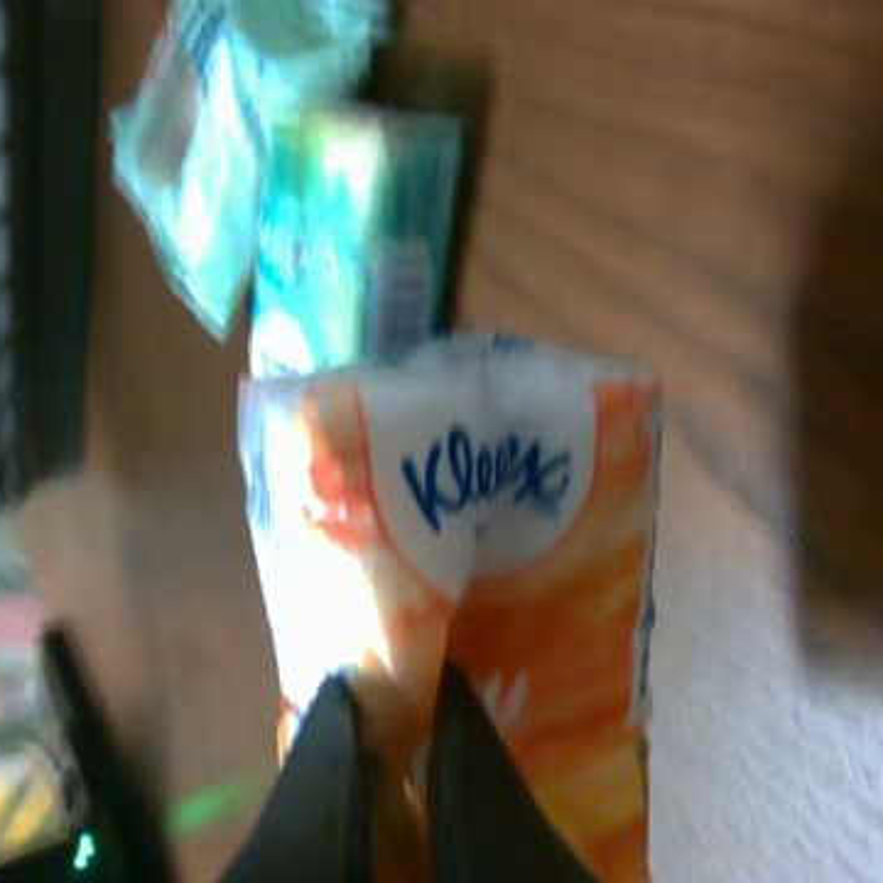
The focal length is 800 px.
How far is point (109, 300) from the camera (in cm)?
43.3
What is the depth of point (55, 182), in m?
0.413
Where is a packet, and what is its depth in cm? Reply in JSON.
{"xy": [452, 469], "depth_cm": 8.2}
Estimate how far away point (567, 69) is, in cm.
15.4
